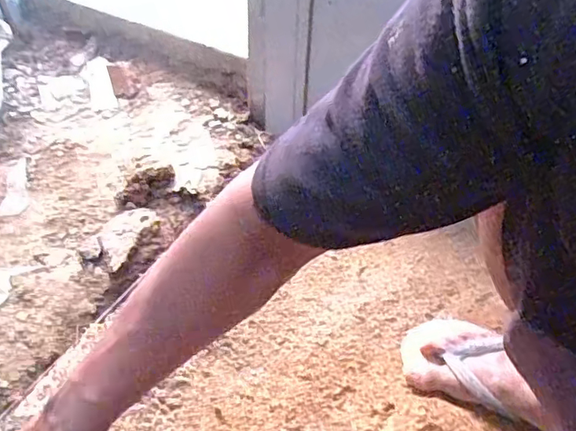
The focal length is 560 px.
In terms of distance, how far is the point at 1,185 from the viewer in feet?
3.159

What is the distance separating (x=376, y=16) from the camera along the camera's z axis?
0.953m

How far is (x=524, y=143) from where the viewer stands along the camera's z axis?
0.756 ft

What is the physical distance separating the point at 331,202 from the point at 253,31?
70.8 cm

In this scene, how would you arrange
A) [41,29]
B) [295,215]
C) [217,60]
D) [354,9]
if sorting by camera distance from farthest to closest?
[41,29] > [217,60] > [354,9] > [295,215]

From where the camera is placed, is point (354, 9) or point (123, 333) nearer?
point (123, 333)

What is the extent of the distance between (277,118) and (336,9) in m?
0.298

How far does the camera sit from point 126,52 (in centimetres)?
127.9

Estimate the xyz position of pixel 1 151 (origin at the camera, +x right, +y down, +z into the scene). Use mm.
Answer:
(-559, -124, 1061)

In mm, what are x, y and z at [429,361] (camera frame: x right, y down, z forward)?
(169, 175, 684)

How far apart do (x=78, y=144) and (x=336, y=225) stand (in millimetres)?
890

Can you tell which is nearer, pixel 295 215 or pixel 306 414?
pixel 295 215

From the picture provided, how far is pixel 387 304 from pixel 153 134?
0.590 meters

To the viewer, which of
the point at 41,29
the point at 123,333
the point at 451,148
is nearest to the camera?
the point at 451,148

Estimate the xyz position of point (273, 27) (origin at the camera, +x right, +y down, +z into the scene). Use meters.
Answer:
(-0.025, -0.320, 0.949)

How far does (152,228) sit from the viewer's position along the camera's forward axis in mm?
874

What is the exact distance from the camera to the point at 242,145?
1.051 metres

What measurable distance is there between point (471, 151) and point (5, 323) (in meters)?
0.715

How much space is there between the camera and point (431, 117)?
0.247 m

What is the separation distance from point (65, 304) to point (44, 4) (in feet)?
2.889

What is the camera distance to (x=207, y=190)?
0.935 metres

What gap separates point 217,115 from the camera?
112.4cm

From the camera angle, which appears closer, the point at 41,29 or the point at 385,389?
the point at 385,389
